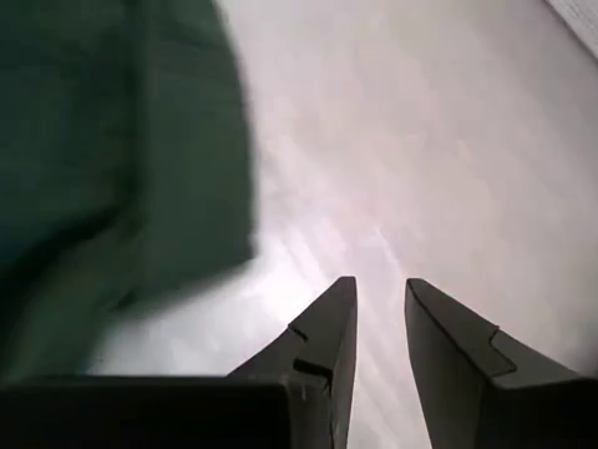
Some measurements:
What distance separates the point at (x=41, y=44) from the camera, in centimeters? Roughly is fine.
Approx. 19 cm
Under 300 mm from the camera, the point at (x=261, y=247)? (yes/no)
Yes
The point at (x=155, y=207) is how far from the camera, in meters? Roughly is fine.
Approx. 0.16 m
